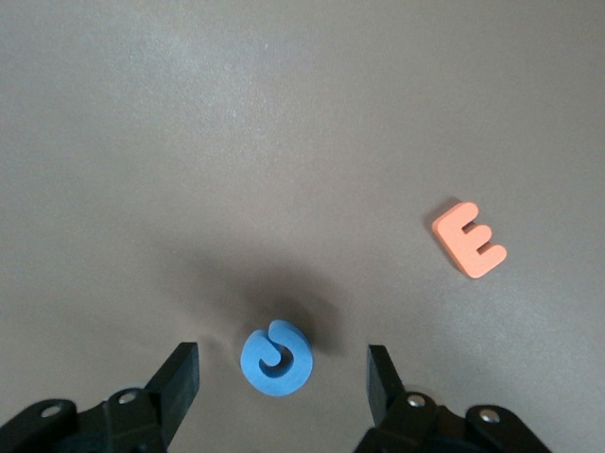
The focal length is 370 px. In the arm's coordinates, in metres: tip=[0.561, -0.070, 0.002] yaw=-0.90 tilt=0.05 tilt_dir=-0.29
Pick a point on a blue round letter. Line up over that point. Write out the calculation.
Blue round letter: at (275, 359)
Where the gripper would land: (282, 368)
Gap right in the image ≈ -0.003 m
Gap up in the image ≈ 0.004 m
Image right, in the arm's axes = (cos(yaw), sin(yaw)) = (cos(-0.90), sin(-0.90)) = (0.622, -0.783)
Image up, in the arm's axes = (-sin(yaw), cos(yaw)) = (0.783, 0.622)
Move = gap right * image right + gap up * image up = -0.003 * (0.622, -0.783) + 0.004 * (0.783, 0.622) = (0.001, 0.005) m
Target = tip + move = (0.561, -0.070) + (0.001, 0.005) = (0.562, -0.065) m
Distance to move = sqrt(0.001^2 + 0.005^2) = 0.005 m
Lined up before moving (within 0.02 m)? 0.005 < 0.02, so yes
